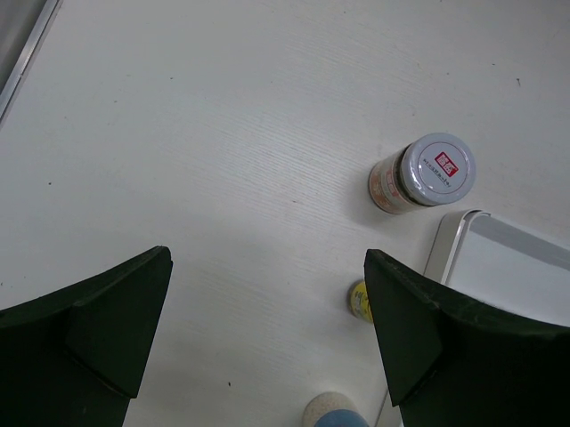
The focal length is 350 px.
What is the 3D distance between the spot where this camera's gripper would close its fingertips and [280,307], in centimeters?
22.4

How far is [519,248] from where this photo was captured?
1.248ft

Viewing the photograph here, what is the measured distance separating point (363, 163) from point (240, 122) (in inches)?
5.50

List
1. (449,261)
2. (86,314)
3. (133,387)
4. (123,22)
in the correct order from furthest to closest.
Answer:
1. (123,22)
2. (449,261)
3. (133,387)
4. (86,314)

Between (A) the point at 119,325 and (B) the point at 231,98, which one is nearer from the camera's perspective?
(A) the point at 119,325

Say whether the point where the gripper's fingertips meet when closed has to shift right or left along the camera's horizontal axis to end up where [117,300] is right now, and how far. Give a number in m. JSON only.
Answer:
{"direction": "left", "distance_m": 0.042}

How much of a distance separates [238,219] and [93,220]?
14.4 cm

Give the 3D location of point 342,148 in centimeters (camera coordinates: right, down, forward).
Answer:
(7.0, -7.5, 38.0)

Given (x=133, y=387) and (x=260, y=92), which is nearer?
(x=133, y=387)

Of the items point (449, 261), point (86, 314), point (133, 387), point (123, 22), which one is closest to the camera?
point (86, 314)

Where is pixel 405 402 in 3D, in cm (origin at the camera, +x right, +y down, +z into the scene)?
(3.7, 5.4, 10.1)

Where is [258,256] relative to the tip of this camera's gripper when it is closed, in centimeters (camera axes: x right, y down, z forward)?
(-1.5, 2.4, 21.2)

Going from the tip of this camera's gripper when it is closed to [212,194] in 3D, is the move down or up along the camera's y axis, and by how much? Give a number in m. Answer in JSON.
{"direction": "up", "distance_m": 0.040}

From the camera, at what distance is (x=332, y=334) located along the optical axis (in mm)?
363

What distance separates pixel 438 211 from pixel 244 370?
269 millimetres

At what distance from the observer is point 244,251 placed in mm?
361

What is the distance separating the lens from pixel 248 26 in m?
0.381

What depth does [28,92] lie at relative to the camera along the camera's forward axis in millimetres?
353

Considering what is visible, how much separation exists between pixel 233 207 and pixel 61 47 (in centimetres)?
24.5

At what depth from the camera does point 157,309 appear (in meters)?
0.136

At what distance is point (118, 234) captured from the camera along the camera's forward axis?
0.350 meters

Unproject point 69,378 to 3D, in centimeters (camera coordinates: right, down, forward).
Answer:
(-4.8, 3.7, 8.0)

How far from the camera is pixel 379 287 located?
127 mm

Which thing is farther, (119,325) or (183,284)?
(183,284)

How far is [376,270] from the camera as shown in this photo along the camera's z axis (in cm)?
13.0

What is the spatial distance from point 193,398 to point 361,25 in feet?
1.444

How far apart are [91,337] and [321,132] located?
0.329 metres
